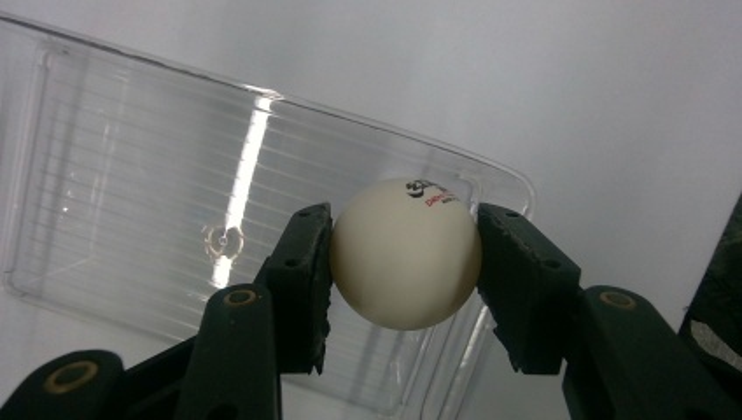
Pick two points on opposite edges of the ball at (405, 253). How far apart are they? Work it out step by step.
True span ≈ 3.2 cm
Edge pixels: (331, 253), (480, 253)
Span in pixels = 480 - 331 = 149 px
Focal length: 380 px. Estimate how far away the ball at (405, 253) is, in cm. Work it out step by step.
Distance from the camera = focal length · true span / span in pixels = 380 · 3.2 / 149 = 8.2 cm
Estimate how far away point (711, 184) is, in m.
0.197
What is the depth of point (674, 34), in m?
0.188
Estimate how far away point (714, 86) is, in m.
0.190
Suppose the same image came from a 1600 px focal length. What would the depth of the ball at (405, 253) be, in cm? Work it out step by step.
Distance from the camera = focal length · true span / span in pixels = 1600 · 3.2 / 149 = 34.4 cm
